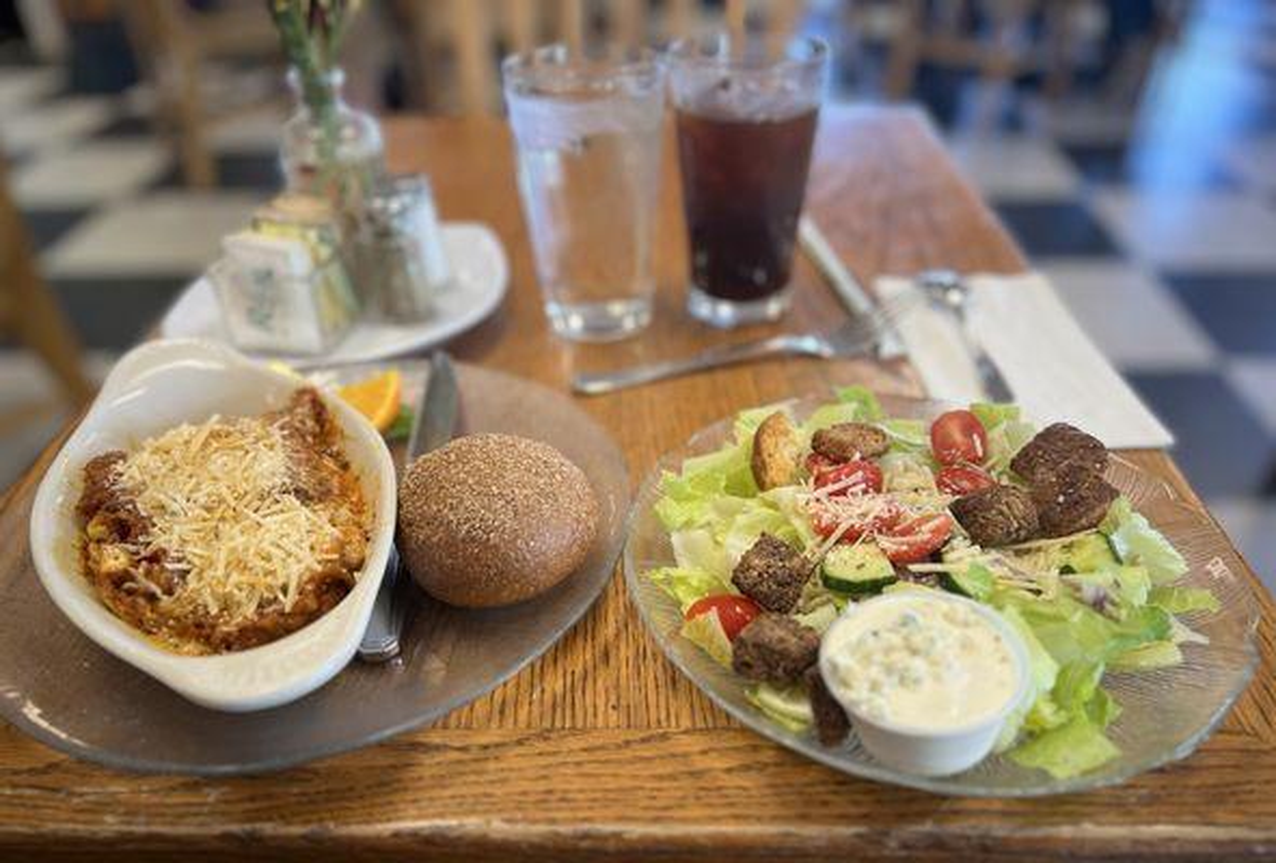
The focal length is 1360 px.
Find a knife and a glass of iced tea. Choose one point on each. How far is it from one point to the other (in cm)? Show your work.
Knife: pixel (417, 445), depth ~ 61.4 cm
Glass of iced tea: pixel (743, 167), depth ~ 69.2 cm
Difference across the image ~ 20.8 cm
Depth difference = 69.2 - 61.4 = 7.8 cm
Straight-line distance = sqrt(difference across the image**2 + depth difference**2) = sqrt(20.8**2 + 7.8**2) = 22.2 cm
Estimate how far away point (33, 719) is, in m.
0.497
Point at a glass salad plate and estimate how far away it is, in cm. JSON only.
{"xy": [1138, 693], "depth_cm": 49.3}
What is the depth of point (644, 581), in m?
0.533
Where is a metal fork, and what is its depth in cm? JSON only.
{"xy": [754, 350], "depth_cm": 70.4}
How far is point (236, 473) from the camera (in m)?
0.554
